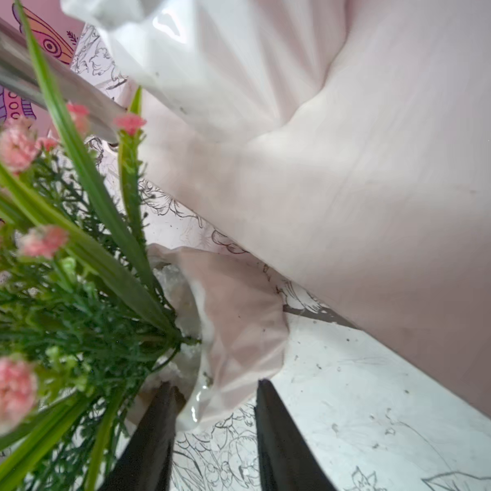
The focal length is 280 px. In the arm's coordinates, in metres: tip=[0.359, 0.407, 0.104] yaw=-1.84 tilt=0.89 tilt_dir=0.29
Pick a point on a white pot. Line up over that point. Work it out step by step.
White pot: at (233, 60)
Spot straight below the gripper: (297, 363)
Offset right in the image ≈ 0.020 m (measured parallel to the ground, though from here the point appears left of the landing spot)
Offset up in the image ≈ 0.105 m
Image right, in the arm's axes = (cos(yaw), sin(yaw)) = (cos(-1.84), sin(-1.84)) = (-0.266, -0.964)
Image up, in the arm's axes = (-sin(yaw), cos(yaw)) = (0.964, -0.266)
Move = offset right * image right + offset up * image up = 0.020 * (-0.266, -0.964) + 0.105 * (0.964, -0.266) = (0.096, -0.047) m
New position = tip + move = (0.359, 0.407) + (0.096, -0.047) = (0.455, 0.360) m
Distance to move = sqrt(0.096^2 + (-0.047)^2) = 0.107 m
Lined up before the move (within 0.02 m)? 0.107 >= 0.02, so no
